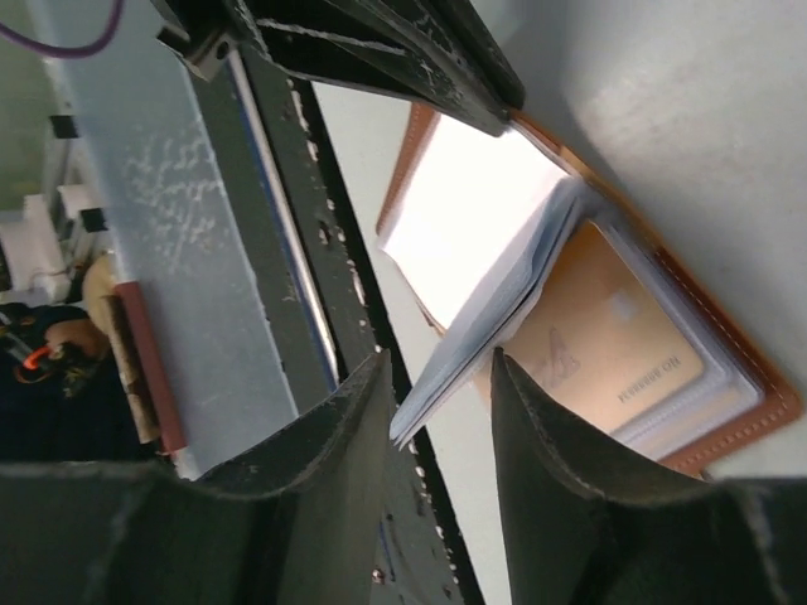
Question: Before grasping the tan credit card at (605, 333), should you move the gripper right?
[A] No [B] Yes
Answer: [B] Yes

Question: Estimate the camera's range to the tan credit card at (605, 333).
[A] 4.5 cm [B] 16.3 cm [C] 30.9 cm [D] 8.6 cm
Answer: [B] 16.3 cm

